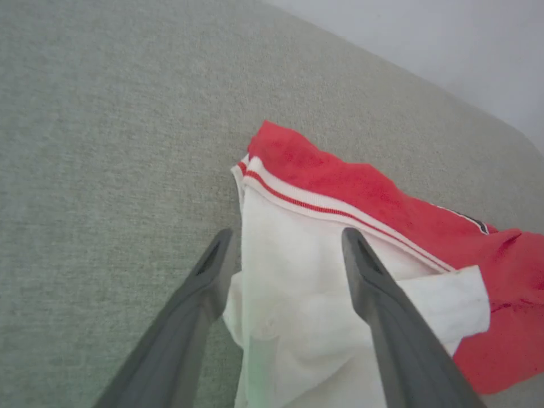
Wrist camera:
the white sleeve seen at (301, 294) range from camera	14.0 cm
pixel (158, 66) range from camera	17.6 cm
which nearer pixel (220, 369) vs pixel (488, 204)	pixel (220, 369)
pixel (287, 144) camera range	16.7 cm
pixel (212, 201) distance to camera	14.8 cm
